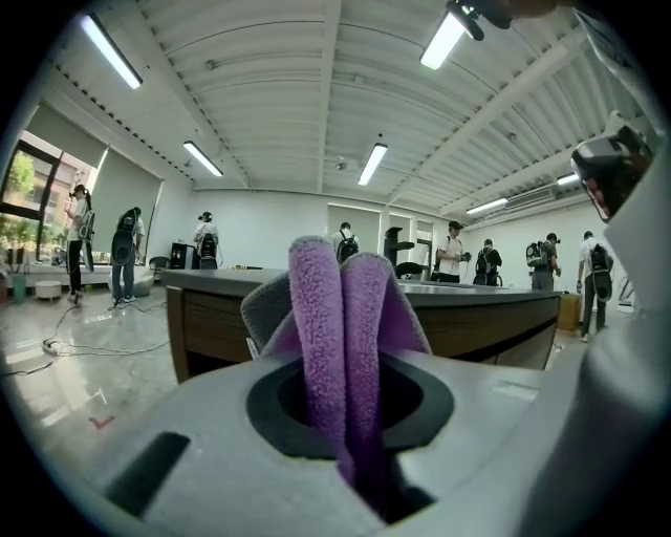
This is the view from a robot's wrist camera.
| true distance the spot at [208, 198] to the spot at [354, 191] | 4.12 m |
| deeper of the spot at [302, 137] and the spot at [445, 208] | the spot at [445, 208] |
| camera-to-spot at [310, 174] distance | 3.37 m |
| sensor-to-spot at [208, 198] distance | 3.46 m |
| farther item, the spot at [429, 229] vs the spot at [238, 190] | the spot at [429, 229] |
| the spot at [354, 191] depth estimate | 4.03 m |
| measured distance the spot at [302, 137] to the spot at [310, 174] | 1.15 m |
